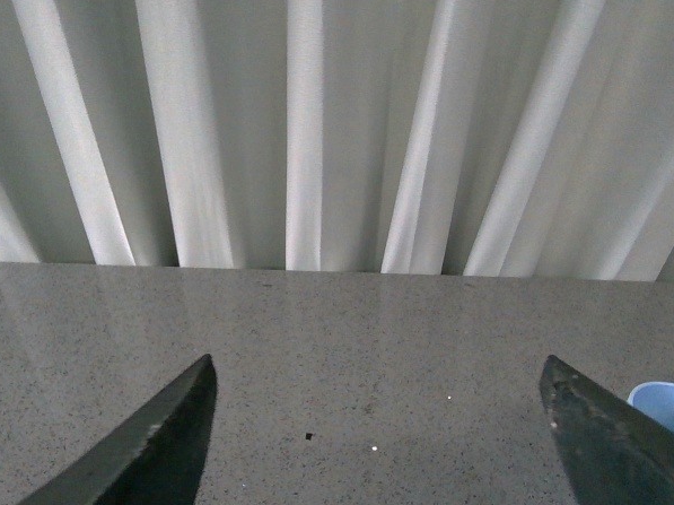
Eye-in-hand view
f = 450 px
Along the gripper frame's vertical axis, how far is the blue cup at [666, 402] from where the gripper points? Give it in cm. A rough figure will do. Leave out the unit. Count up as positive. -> -18
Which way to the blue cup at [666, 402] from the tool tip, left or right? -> right
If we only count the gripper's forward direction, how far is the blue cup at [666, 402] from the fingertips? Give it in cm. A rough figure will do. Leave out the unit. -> 16
